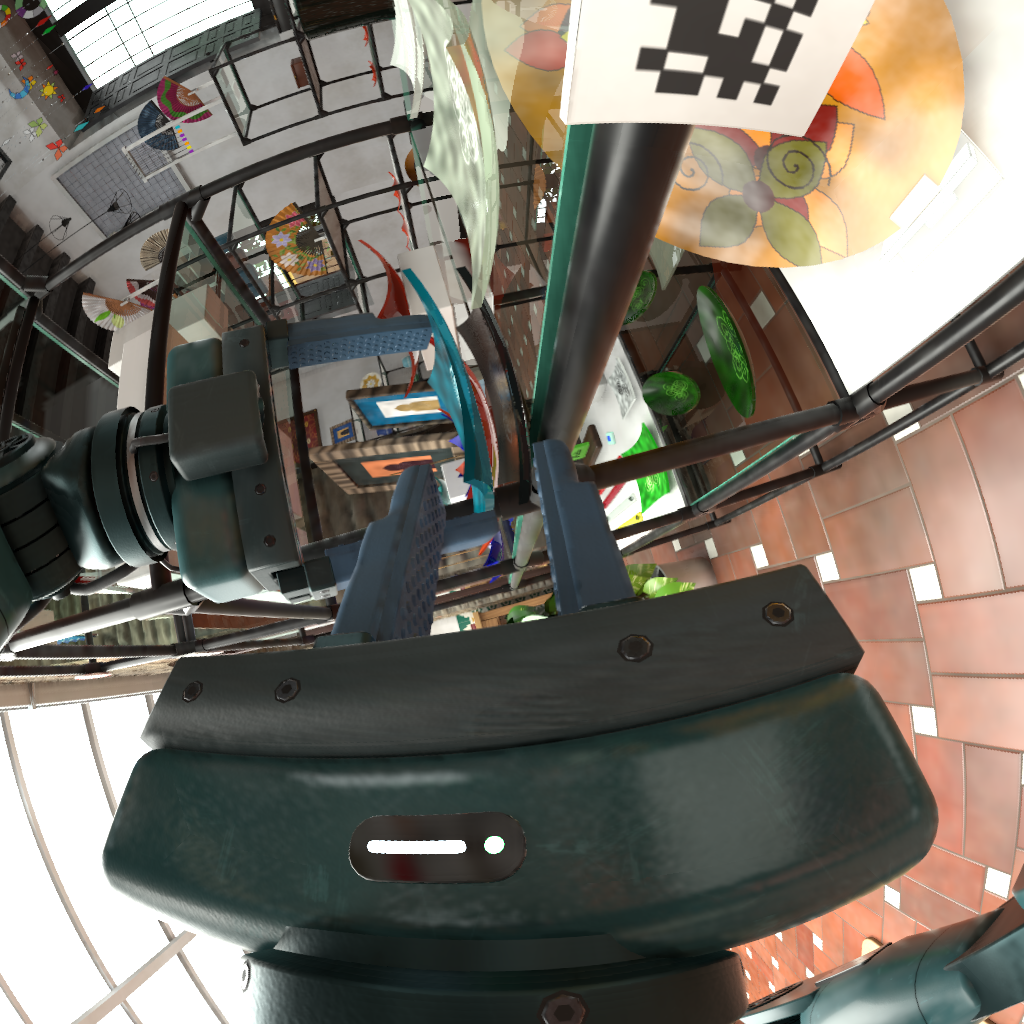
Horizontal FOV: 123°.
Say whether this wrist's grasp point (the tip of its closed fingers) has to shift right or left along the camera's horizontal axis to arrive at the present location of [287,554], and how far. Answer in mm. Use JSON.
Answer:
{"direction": "left", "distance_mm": 74}

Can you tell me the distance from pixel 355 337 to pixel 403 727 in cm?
20.4

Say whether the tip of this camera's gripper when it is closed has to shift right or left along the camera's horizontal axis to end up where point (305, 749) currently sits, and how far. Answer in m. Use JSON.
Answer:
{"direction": "left", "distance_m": 0.019}

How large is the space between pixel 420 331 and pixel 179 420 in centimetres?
12.9

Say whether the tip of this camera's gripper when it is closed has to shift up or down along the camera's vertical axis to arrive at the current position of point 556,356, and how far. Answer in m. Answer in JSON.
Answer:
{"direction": "up", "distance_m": 0.036}

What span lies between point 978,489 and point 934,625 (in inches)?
9.60

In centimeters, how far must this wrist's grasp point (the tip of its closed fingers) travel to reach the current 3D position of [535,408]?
5.3

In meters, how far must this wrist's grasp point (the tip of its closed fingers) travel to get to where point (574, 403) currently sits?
0.038

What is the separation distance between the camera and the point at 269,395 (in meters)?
0.176

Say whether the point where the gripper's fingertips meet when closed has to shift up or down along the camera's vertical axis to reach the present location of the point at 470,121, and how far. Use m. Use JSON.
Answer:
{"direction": "up", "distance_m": 0.115}

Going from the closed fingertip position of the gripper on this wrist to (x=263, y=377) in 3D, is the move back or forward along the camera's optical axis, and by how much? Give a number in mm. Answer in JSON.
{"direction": "forward", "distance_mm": 24}

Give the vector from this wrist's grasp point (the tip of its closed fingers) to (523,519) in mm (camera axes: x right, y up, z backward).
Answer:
(17, -16, -220)

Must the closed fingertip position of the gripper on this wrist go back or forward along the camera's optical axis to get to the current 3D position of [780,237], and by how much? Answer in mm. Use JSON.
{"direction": "forward", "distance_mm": 100}

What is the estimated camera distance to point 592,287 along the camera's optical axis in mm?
97

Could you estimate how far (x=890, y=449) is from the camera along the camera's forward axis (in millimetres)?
576

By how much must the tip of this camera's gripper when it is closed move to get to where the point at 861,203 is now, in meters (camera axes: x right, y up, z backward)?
(0.217, 0.174, -0.035)

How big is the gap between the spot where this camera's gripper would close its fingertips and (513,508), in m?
0.135

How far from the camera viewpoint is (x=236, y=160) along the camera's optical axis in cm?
212.1

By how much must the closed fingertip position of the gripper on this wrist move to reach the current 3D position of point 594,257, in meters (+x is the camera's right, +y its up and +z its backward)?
(0.025, 0.042, 0.064)

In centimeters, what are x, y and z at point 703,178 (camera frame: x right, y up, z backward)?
(13.3, 23.1, -25.5)
